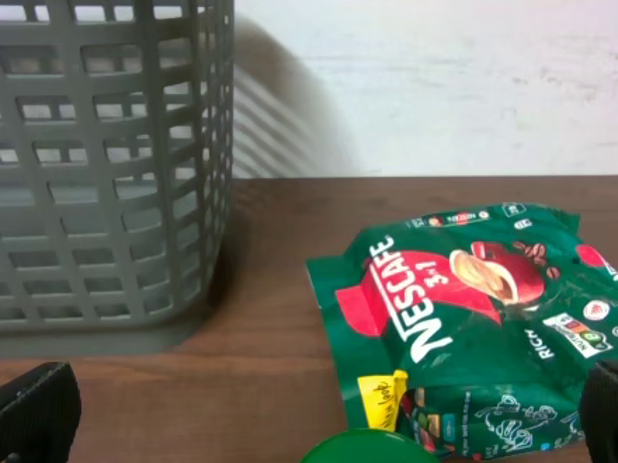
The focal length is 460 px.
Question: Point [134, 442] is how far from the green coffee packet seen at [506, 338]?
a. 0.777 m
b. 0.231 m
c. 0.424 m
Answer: b

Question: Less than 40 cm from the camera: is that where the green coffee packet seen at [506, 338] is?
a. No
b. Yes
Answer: b

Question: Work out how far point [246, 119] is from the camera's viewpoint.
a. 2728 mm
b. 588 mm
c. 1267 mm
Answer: b

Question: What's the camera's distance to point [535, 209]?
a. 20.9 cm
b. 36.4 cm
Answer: b

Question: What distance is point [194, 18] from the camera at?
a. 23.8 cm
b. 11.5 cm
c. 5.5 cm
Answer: a

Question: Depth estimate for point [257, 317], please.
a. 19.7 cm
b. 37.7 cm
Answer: b

